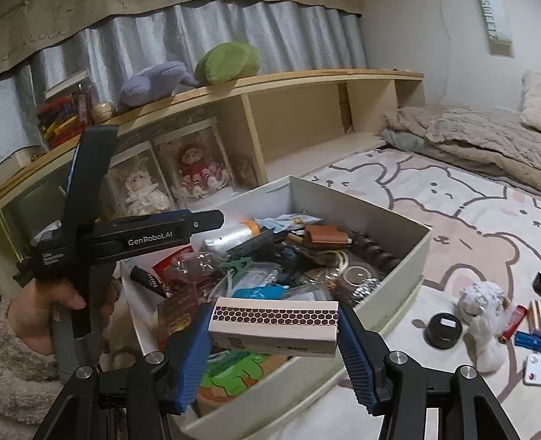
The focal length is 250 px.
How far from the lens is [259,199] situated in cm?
41.7

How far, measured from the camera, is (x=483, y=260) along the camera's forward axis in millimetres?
331

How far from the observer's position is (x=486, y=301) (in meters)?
0.223

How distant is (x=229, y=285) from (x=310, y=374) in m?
0.153

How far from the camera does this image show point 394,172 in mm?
667

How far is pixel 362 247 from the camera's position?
0.950 feet

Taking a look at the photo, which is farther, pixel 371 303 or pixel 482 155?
pixel 482 155

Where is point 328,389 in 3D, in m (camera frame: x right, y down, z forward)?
(0.060, 0.171, 0.213)

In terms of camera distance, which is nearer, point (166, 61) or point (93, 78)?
point (93, 78)

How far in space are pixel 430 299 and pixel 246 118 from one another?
0.516 metres

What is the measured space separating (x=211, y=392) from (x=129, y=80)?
0.490 meters

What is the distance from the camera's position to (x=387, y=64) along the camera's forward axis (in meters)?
1.101

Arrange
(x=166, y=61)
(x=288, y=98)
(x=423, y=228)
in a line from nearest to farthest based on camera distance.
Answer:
(x=423, y=228) → (x=166, y=61) → (x=288, y=98)

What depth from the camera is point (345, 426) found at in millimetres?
177

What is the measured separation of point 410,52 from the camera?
957 millimetres

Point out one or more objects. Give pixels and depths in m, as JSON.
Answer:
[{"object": "bear-print bedsheet", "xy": [480, 224], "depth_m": 0.413}, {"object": "fluffy white plush toy", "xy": [484, 314], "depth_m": 0.202}, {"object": "open white rectangular storage box", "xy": [393, 286], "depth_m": 0.214}, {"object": "dark honeycomb strip", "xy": [274, 316], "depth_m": 0.099}]

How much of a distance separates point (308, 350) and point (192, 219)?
0.158 meters

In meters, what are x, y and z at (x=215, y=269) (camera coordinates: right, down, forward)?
(-0.070, 0.063, 0.318)
